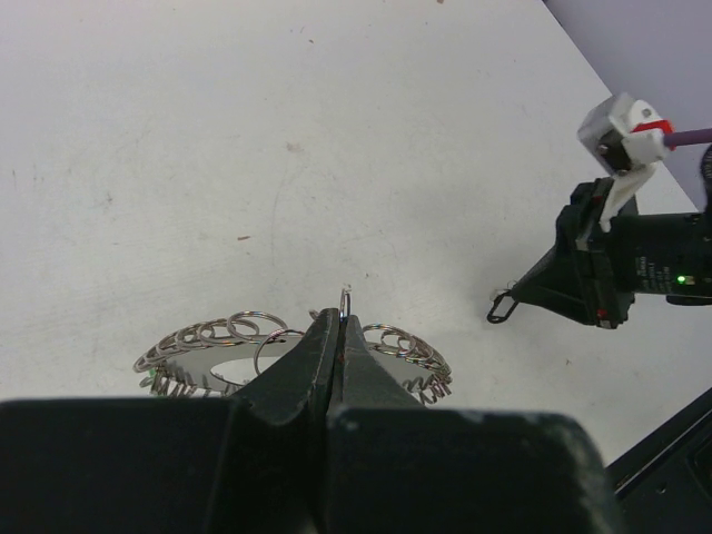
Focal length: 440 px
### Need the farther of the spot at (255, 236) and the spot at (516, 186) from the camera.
spot at (516, 186)

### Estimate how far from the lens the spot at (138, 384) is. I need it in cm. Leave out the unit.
33.9

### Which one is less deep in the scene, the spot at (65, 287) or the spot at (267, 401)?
spot at (267, 401)

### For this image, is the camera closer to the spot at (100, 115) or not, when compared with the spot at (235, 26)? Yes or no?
yes

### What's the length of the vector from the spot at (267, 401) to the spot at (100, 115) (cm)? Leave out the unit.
45.4

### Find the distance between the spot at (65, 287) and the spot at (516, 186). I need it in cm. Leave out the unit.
52.1

